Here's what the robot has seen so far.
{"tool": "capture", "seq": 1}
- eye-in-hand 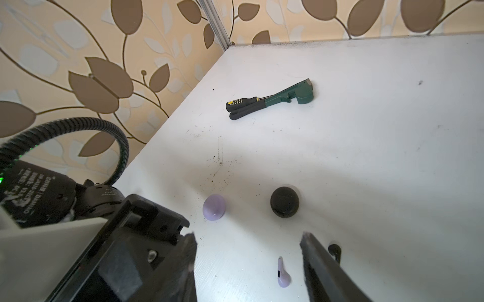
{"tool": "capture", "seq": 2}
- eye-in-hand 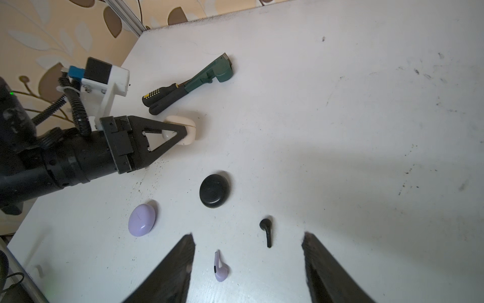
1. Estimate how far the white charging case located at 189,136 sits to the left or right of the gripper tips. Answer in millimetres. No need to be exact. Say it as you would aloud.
Left ninety-six millimetres.
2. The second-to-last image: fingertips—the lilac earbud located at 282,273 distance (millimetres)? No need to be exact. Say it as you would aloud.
Two hundred two millimetres.
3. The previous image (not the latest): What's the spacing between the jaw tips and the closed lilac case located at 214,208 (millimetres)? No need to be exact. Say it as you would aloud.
Two hundred fifty-four millimetres.
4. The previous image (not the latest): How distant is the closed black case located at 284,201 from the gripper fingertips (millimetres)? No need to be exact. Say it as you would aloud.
Two hundred six millimetres.
